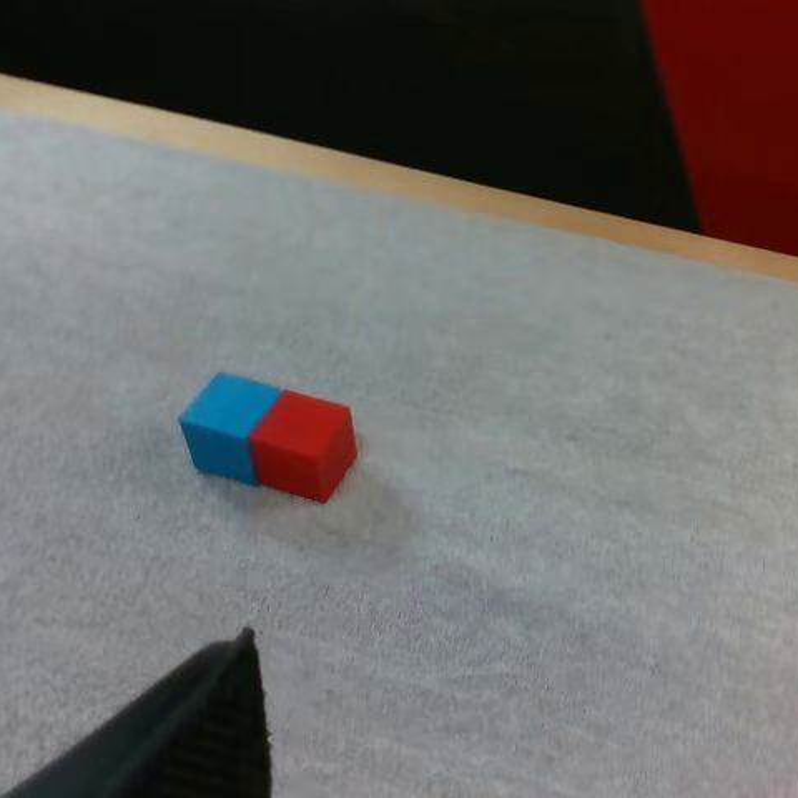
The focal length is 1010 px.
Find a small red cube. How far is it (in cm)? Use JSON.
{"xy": [305, 449], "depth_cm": 51.1}
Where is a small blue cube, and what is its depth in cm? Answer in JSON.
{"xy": [220, 419], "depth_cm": 52.3}
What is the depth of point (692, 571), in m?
0.512
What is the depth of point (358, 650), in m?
0.477
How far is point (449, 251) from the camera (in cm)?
68.8
